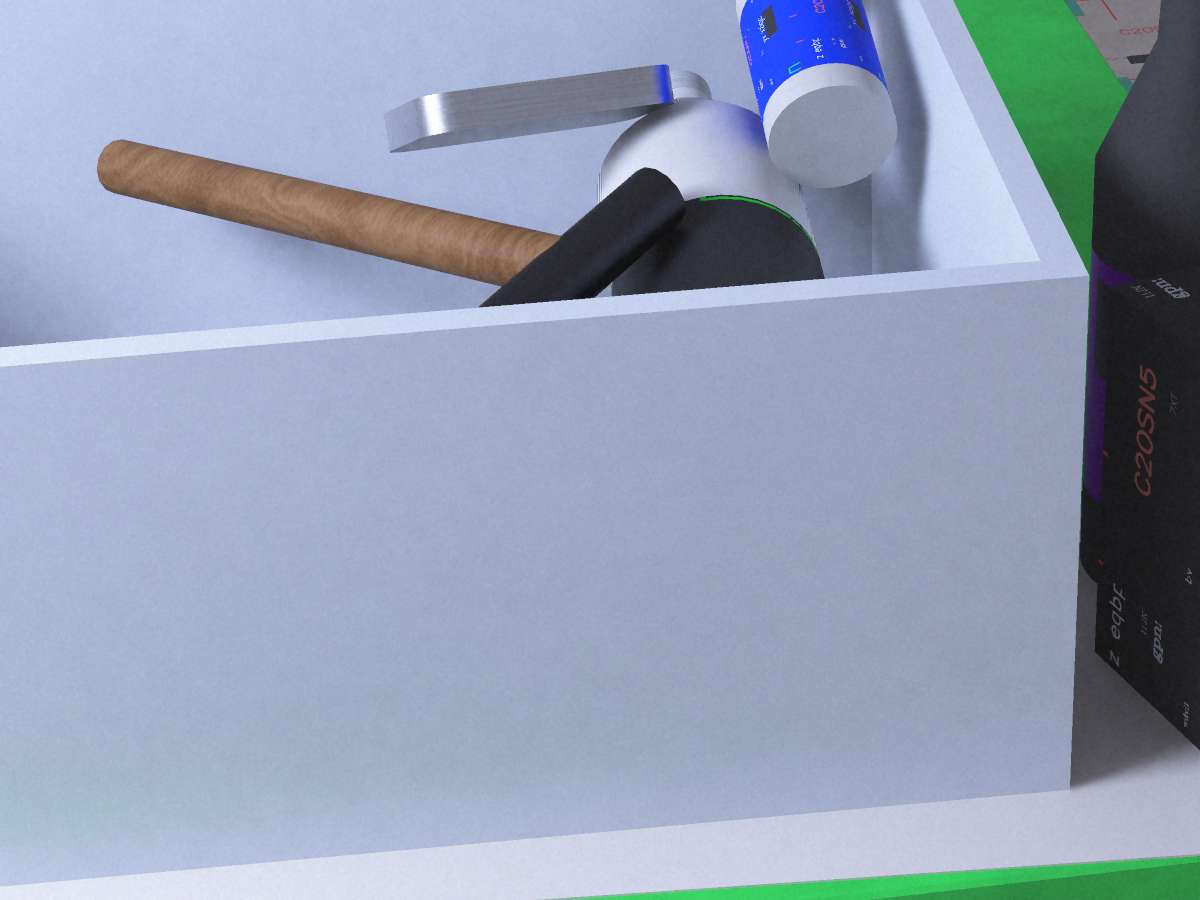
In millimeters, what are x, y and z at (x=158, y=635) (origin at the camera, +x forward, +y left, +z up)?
(1022, 158, -66)

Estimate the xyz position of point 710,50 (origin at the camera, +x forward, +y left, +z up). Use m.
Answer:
(1.341, -0.052, 0.187)

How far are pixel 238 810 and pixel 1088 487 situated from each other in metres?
0.382

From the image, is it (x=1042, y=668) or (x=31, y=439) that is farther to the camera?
(x=1042, y=668)

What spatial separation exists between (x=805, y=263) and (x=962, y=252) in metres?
0.063

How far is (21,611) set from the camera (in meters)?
1.013

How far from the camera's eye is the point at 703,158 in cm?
118.8

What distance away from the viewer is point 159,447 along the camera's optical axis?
0.983 meters

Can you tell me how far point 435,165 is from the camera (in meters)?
1.360

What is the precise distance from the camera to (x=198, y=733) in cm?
104.5

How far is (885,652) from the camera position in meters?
1.050

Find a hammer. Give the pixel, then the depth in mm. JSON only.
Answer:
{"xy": [411, 225], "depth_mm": 1165}

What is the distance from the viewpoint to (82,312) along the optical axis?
138.5 cm

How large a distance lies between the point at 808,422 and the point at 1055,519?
10.1 cm

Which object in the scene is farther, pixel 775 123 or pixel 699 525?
pixel 775 123

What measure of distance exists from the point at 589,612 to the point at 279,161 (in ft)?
1.325

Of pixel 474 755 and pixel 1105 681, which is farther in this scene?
pixel 1105 681

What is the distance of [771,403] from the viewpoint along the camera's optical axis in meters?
0.993
